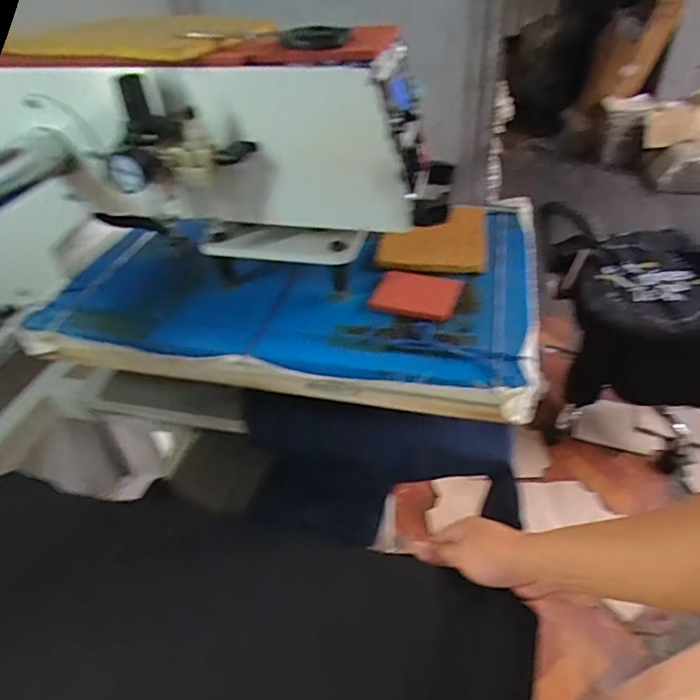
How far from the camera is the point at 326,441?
0.675 m

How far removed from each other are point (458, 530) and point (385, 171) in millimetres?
380

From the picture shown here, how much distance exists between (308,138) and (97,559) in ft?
1.729

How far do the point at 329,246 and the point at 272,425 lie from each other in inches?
9.91

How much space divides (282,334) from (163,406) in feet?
0.766

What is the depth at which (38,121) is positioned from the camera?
0.580 meters

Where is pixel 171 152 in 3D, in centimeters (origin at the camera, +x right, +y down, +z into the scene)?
(-18.0, -19.9, 51.3)

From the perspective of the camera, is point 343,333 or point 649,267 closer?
point 343,333

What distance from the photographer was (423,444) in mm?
642

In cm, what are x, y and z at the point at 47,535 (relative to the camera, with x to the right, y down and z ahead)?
(-34.9, 21.4, 58.8)

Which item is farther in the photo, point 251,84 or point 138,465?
point 138,465

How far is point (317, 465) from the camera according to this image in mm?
682

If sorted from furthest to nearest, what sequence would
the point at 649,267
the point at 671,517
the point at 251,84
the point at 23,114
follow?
the point at 649,267, the point at 23,114, the point at 251,84, the point at 671,517

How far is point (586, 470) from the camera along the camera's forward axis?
1.706 meters

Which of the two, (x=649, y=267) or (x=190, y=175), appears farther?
(x=649, y=267)

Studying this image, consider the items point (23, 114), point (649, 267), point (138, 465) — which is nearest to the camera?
point (23, 114)

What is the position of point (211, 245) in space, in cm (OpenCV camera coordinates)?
(-16.8, -12.8, 62.0)

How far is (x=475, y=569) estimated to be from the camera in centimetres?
49.6

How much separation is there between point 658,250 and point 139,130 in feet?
5.598

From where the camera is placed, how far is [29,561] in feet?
1.884

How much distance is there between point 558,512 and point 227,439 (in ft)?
4.039

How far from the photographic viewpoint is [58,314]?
65.4 cm

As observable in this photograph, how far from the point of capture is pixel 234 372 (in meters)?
0.586
